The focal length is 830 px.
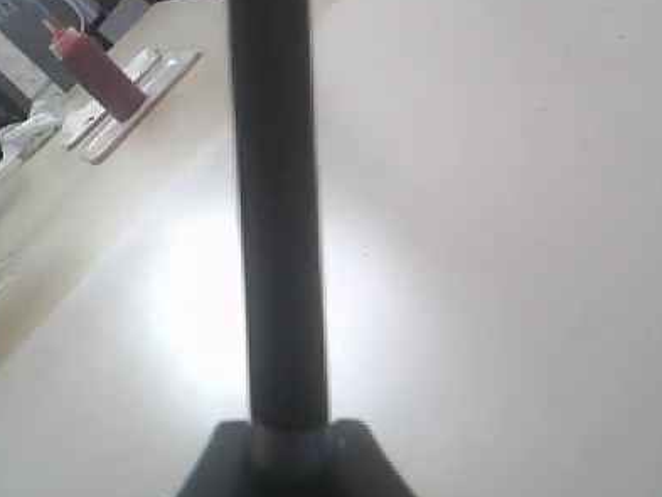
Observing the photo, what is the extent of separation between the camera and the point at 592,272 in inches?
16.00

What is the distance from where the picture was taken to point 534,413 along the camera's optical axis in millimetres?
368

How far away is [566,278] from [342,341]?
149 millimetres

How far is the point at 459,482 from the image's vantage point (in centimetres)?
36.9

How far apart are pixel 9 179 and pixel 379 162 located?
5.346 ft

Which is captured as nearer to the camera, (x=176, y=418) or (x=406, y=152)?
(x=176, y=418)

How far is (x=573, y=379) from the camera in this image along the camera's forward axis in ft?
1.203

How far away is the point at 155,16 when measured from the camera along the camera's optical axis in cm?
231.0

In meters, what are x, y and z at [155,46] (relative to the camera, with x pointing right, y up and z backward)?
(-0.408, 0.471, -1.924)

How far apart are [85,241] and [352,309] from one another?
0.682 metres

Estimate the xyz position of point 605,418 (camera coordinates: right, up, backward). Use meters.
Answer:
(0.110, -0.068, -0.342)

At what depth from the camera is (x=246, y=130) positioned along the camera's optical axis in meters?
0.088

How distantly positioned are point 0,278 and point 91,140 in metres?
0.383

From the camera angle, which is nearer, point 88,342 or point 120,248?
point 88,342

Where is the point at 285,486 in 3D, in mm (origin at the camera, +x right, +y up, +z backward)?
(-5, -27, -94)

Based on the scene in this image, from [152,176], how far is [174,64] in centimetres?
50.4

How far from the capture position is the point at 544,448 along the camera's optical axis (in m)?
0.350

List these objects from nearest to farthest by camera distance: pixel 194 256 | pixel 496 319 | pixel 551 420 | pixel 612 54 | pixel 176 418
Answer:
pixel 551 420 → pixel 496 319 → pixel 612 54 → pixel 176 418 → pixel 194 256

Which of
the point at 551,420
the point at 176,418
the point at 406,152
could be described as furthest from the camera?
the point at 406,152

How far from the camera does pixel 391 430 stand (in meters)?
0.423

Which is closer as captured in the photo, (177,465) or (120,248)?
(177,465)

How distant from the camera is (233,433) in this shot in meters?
0.112

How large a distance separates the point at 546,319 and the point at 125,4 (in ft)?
10.399
